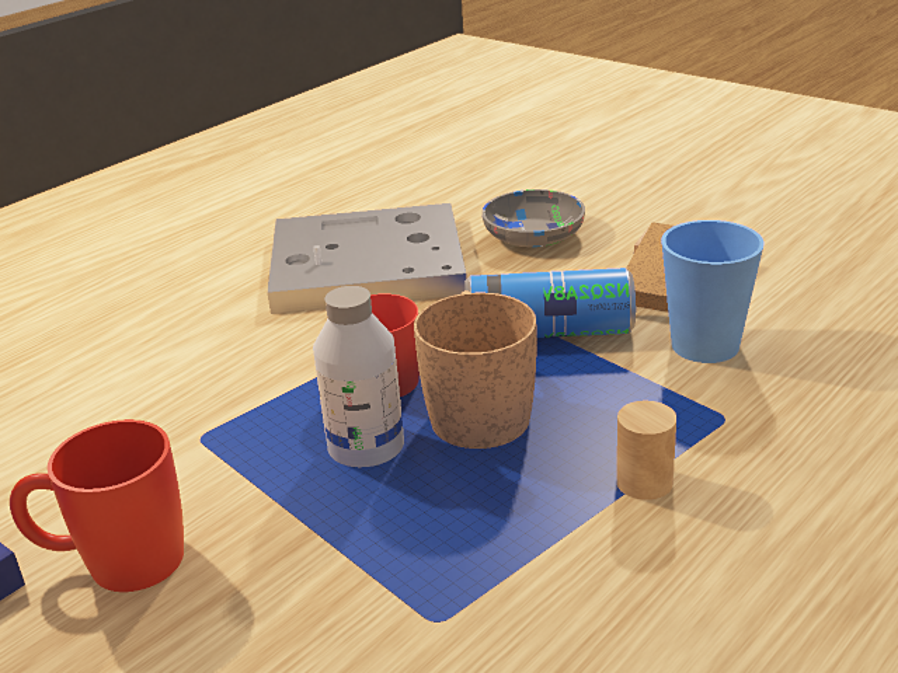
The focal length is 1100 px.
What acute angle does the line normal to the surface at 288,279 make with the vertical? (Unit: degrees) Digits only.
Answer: 0
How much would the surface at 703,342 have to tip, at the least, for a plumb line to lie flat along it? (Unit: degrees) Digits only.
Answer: 7
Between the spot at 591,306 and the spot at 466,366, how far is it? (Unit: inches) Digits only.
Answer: 6.7
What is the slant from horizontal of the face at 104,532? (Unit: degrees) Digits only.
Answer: 88
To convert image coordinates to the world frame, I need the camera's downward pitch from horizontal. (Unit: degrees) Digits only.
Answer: 31
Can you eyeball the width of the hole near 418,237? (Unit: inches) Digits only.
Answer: 0.8
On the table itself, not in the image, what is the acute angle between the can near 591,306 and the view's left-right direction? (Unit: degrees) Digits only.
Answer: 1
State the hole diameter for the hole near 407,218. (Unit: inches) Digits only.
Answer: 1.0
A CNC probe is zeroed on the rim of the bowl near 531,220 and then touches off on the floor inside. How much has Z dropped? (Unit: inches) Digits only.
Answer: 0.9
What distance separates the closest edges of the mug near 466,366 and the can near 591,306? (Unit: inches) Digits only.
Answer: 0.5
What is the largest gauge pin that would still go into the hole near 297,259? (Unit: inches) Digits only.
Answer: 0.9
